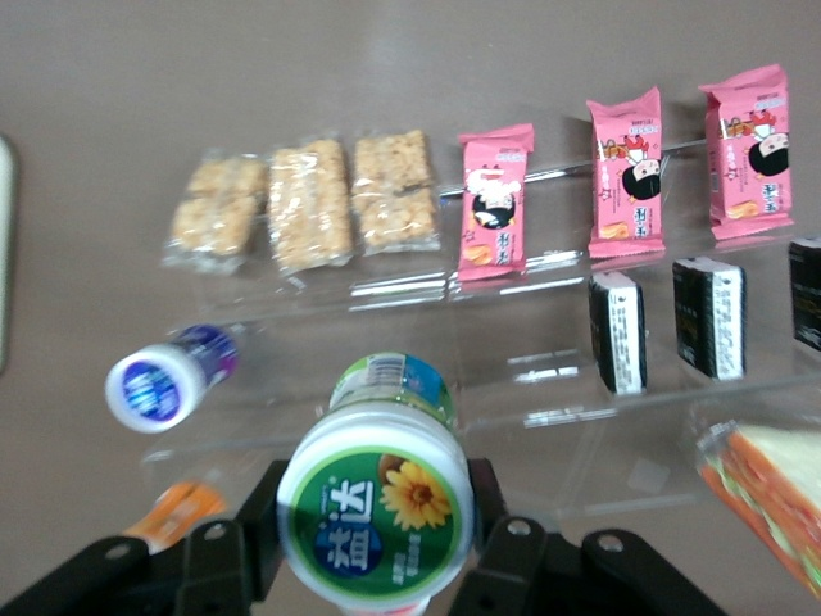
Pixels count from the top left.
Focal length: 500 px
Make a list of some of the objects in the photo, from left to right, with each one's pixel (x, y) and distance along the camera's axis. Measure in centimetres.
blue white small bottle: [153, 389], 32.4 cm
packaged sandwich: [212, 226], 41.7 cm
packaged sandwich: [309, 226], 42.3 cm
packaged sandwich: [394, 204], 41.1 cm
pink snack packet: [491, 241], 39.4 cm
clear plastic tray: [515, 354], 47.3 cm
black white small box: [616, 306], 31.9 cm
pink snack packet: [626, 136], 37.0 cm
black white small box: [710, 295], 31.6 cm
pink snack packet: [747, 114], 36.2 cm
packaged sandwich: [770, 478], 28.3 cm

